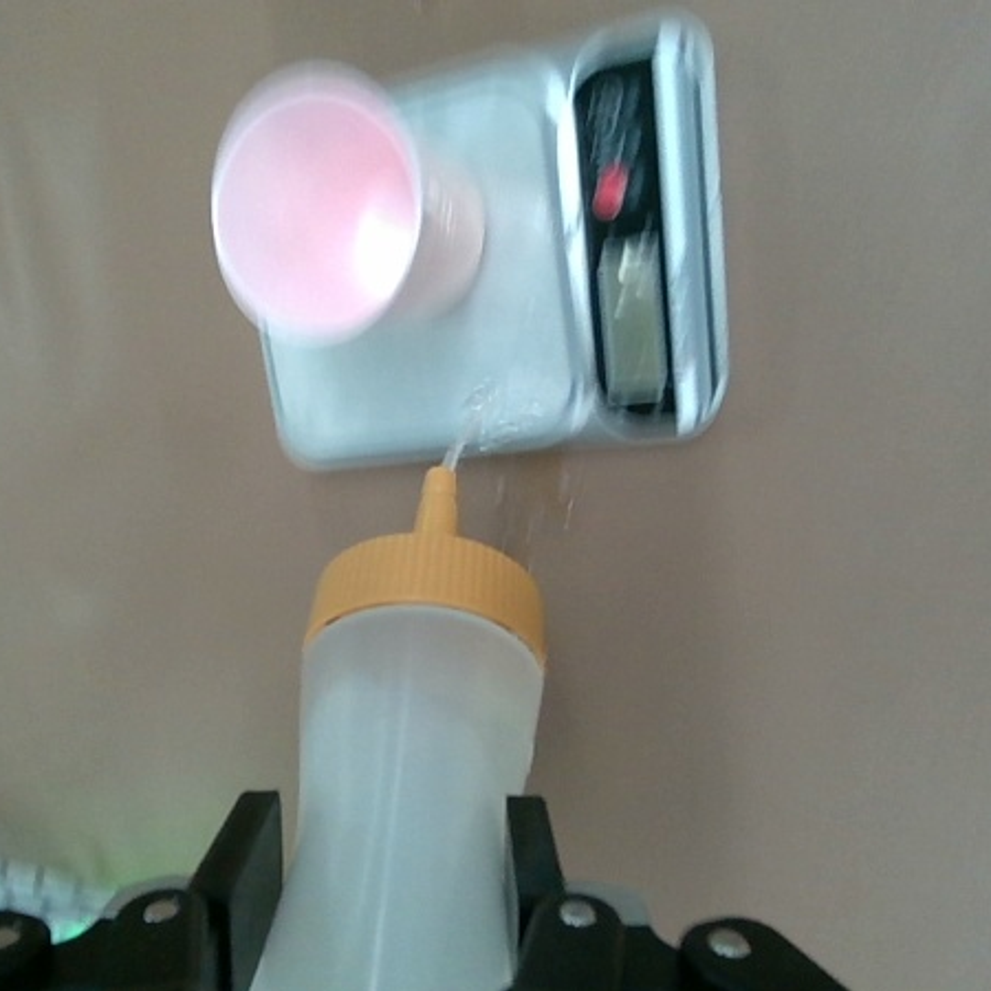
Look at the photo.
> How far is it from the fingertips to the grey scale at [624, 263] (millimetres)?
248 mm
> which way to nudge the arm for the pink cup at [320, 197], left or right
left
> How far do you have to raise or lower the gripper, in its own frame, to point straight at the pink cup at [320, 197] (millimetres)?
158 mm up
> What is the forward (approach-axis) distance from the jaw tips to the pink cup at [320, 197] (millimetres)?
145 mm
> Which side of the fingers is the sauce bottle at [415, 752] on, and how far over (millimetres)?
4 mm right
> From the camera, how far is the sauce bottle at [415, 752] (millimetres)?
161 mm
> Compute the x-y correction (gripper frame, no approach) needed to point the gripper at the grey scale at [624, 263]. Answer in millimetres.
80 mm right, 144 mm up
